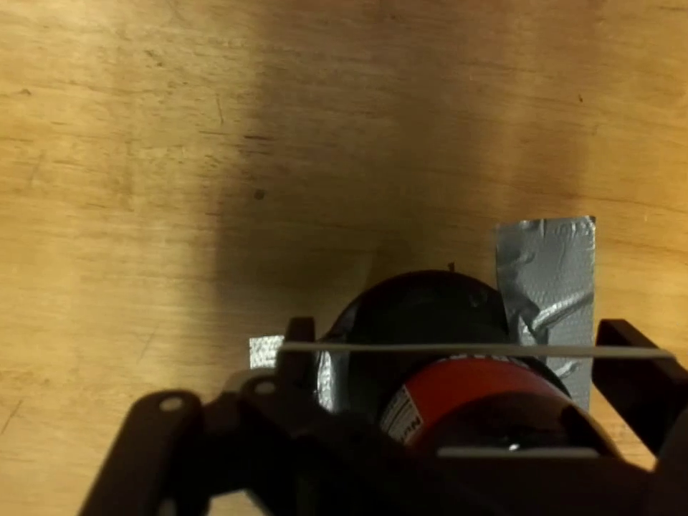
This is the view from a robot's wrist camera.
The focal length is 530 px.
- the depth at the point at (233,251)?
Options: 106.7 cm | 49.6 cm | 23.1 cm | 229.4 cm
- 23.1 cm
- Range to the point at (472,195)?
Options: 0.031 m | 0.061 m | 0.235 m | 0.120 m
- 0.235 m
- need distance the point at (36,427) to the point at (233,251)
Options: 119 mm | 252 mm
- 119 mm
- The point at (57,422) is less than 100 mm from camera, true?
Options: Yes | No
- No
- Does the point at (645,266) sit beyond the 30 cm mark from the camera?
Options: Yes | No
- No
